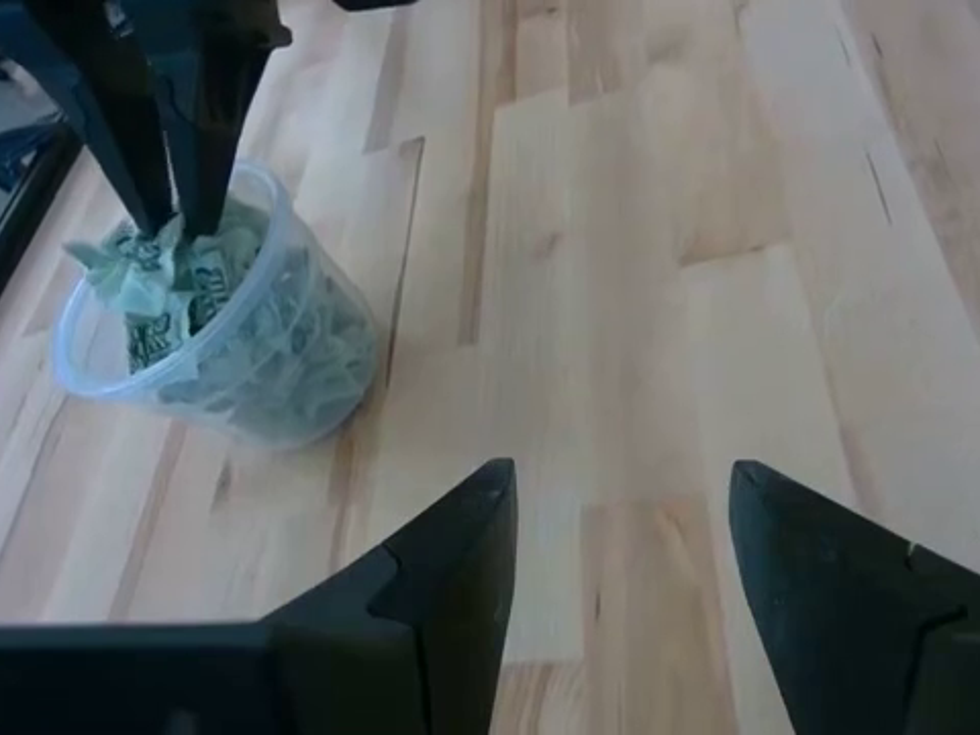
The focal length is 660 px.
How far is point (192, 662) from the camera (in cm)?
3.5
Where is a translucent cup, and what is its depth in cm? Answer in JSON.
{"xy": [276, 386], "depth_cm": 24.8}
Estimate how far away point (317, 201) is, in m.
0.381
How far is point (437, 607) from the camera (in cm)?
6.3
